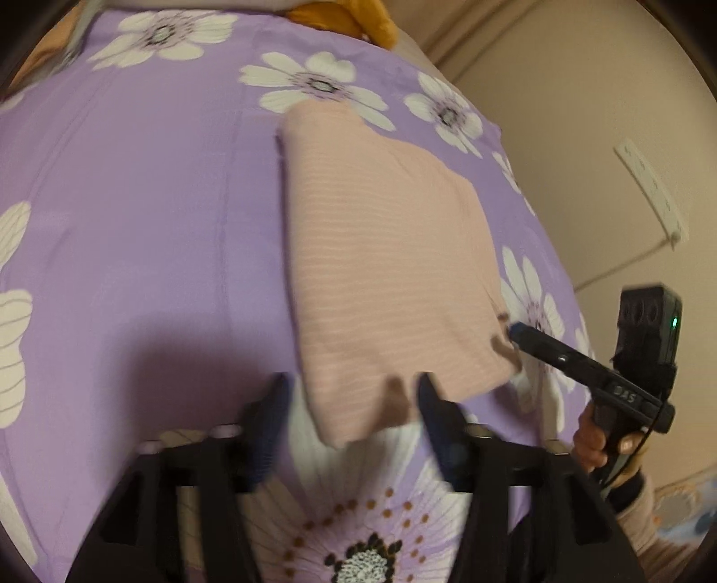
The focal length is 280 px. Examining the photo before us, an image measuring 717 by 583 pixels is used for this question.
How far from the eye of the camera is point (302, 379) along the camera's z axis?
133mm

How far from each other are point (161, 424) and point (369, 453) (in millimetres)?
107

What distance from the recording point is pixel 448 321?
0.167 meters

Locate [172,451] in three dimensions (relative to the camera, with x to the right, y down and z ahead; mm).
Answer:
(-59, 46, 65)

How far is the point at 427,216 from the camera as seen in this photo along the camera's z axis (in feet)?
0.649

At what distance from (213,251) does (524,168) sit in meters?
1.178

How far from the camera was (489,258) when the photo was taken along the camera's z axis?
9.23 inches

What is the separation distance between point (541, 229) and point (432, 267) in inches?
20.66

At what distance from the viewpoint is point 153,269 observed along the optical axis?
113mm

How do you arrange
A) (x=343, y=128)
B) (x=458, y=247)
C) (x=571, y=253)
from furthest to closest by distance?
(x=571, y=253) > (x=458, y=247) > (x=343, y=128)

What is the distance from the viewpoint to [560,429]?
0.253 metres

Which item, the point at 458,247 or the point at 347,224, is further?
the point at 458,247

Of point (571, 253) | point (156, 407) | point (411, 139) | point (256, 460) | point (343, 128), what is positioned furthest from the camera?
point (571, 253)

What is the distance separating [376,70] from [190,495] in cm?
59.3

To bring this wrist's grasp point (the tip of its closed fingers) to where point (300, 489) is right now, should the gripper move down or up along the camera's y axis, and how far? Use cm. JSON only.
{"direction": "down", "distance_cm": 5.2}

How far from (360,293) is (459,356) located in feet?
0.244

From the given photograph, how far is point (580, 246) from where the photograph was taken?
72.9 centimetres

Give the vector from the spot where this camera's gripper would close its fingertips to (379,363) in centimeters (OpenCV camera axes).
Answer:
(1.1, -0.7, 0.6)

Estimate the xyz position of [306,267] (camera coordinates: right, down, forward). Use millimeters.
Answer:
(-26, -21, 138)

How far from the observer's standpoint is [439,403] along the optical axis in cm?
9.3

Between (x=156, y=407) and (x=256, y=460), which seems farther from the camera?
(x=156, y=407)

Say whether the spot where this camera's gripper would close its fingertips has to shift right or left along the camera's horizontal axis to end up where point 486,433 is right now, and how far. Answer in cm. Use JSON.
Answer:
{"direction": "right", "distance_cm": 4.1}

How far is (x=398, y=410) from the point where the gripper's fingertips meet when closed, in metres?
0.027

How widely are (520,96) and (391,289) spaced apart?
131.2cm

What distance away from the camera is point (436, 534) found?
0.129m

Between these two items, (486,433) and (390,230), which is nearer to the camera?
(486,433)

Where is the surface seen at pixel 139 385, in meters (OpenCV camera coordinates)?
(-0.097, 0.034, 0.091)
